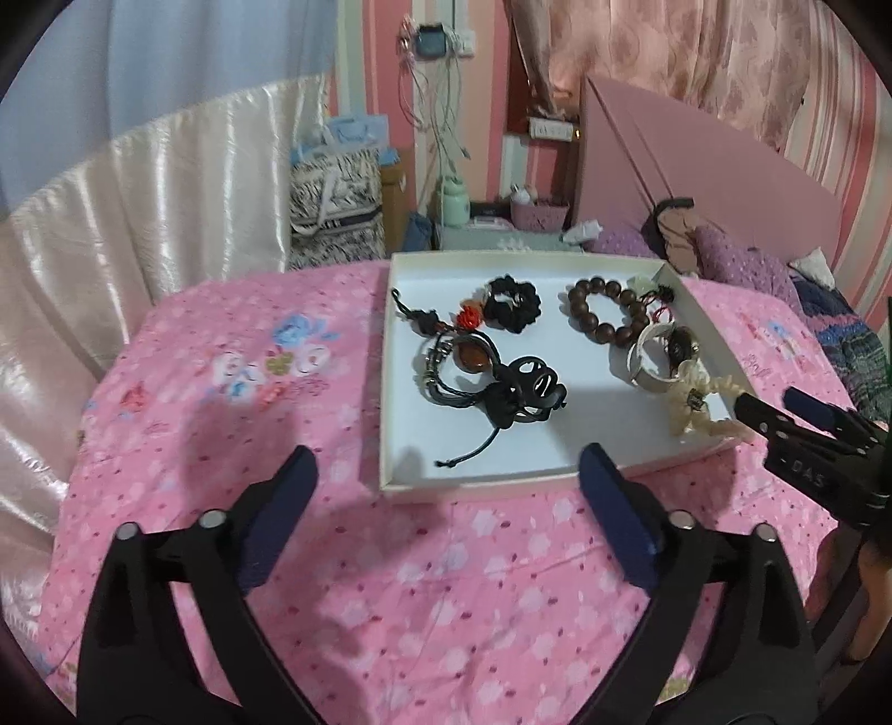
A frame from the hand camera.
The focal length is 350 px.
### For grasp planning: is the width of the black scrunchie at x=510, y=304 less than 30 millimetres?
Nope

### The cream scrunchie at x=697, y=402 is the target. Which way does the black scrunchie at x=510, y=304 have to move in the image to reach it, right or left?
Right

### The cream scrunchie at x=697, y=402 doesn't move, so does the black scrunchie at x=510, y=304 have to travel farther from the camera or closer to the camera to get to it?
Closer

